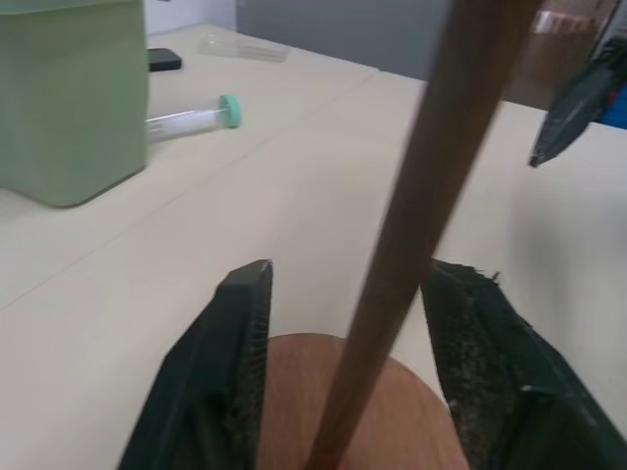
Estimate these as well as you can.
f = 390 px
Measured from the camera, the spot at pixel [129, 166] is 12 in away.
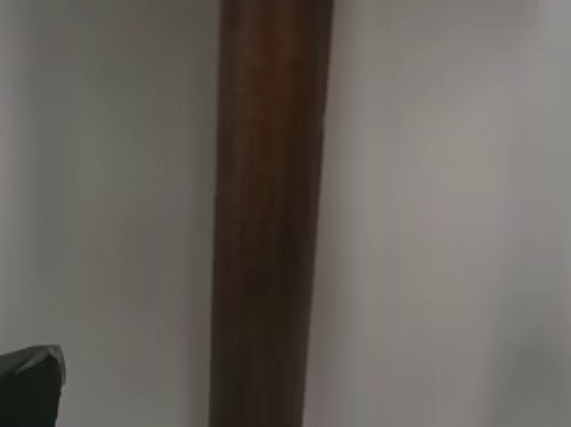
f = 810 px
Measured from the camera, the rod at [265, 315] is 3 in away.
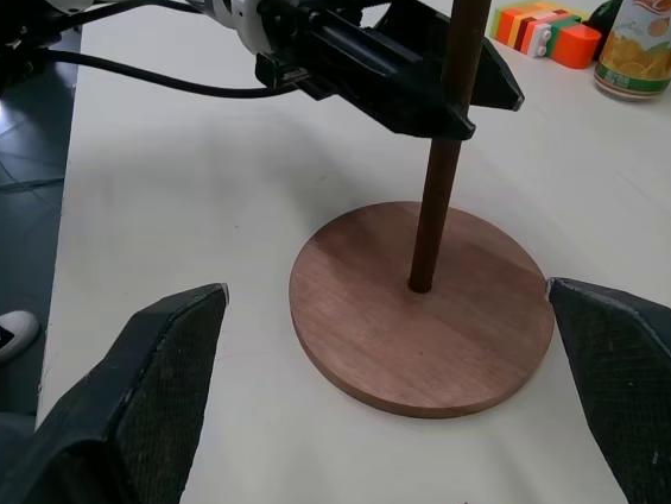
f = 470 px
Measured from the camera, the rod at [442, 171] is 7 in away.
